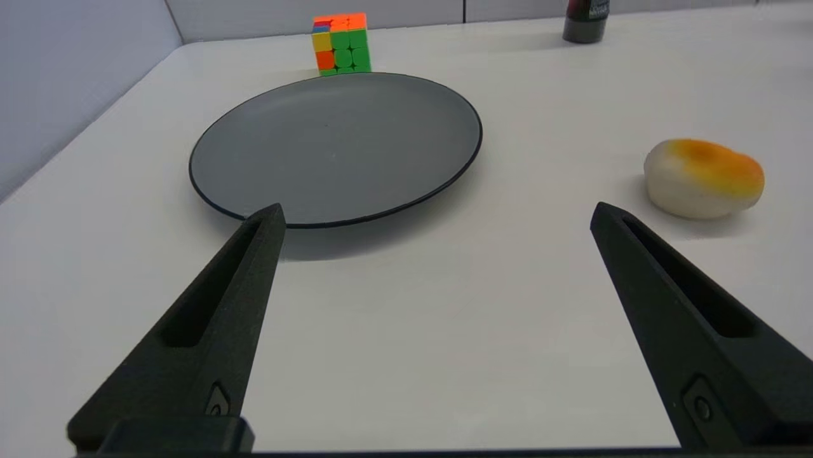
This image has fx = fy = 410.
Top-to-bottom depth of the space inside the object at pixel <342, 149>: 16 millimetres
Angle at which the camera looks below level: 42°
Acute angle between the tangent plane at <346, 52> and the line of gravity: 1°
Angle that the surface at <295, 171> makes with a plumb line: 88°
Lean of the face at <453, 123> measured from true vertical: 68°
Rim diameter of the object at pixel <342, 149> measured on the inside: 207 millimetres
